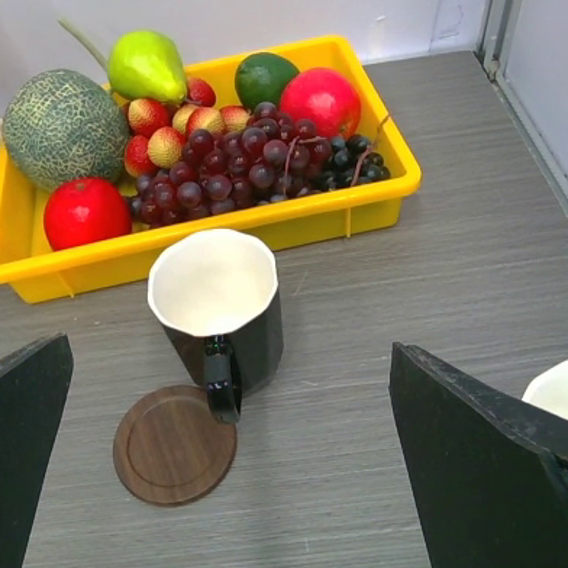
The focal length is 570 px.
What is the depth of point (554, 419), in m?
0.094
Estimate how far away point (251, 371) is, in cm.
38.0
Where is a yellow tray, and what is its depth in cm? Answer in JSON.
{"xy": [110, 257], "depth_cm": 46.0}
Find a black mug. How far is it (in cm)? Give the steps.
Pixel: (213, 287)
Edge pixels: (187, 238), (269, 380)
Span in pixels = √((269 - 187)² + (380 - 238)²) = 164 px
Physical span ≈ 11.6 cm
Depth = focal length × physical span / span in pixels = 570 × 11.6 / 164 = 40.3 cm
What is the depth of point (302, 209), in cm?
45.2
